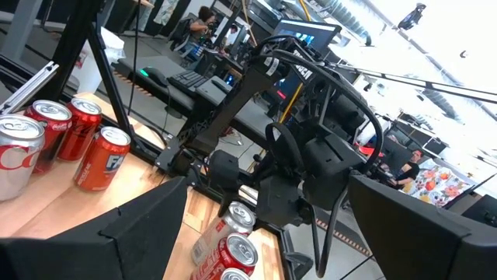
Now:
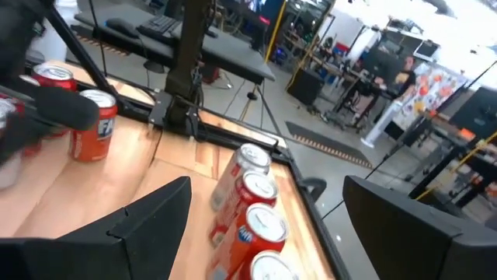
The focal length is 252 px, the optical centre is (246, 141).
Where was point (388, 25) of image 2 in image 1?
[399, 117]
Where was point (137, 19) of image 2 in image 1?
[170, 71]
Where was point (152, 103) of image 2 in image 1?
[162, 147]
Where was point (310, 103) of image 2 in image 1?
hidden
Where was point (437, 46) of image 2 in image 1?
[446, 145]
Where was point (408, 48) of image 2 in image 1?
[416, 142]
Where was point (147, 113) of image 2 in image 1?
[155, 156]
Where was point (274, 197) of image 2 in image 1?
[253, 265]
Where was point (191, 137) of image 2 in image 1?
[189, 187]
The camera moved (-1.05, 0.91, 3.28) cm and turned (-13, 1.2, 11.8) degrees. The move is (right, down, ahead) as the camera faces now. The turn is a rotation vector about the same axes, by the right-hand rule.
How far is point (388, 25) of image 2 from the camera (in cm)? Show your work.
Same point in image 1: (399, 117)
Lens distortion: small
With the camera's turn undone = (399, 117) rotated by (13, -1.2, -11.8) degrees = (387, 25)
Parallax in x = 387 − 388 = -1 px, too small to triangulate
Depth by eye ≈ 475.2 cm
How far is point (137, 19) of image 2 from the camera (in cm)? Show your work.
Same point in image 1: (170, 71)
Lens distortion: small
With the camera's turn undone = (170, 71) rotated by (13, -1.2, -11.8) degrees = (137, 24)
Parallax in y = 24 − 19 = 5 px, too small to triangulate
Depth by eye ≈ 109.7 cm
